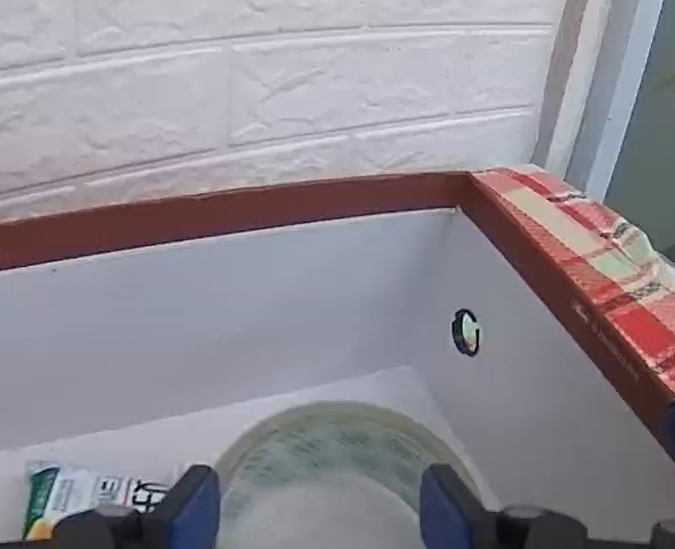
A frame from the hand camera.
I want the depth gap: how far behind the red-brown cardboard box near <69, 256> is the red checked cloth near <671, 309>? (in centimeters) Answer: 17.7 centimetres
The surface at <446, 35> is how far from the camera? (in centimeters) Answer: 49.4 centimetres
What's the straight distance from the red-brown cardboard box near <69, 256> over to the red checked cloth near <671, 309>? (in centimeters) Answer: 33.9 centimetres
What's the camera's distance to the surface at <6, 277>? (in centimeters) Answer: 21.1 centimetres
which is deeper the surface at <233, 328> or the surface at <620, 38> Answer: the surface at <620, 38>
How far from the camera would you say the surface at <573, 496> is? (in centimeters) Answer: 23.0 centimetres
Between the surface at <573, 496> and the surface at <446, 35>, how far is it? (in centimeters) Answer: 36.4 centimetres
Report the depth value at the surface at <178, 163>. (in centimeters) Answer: 43.4 centimetres
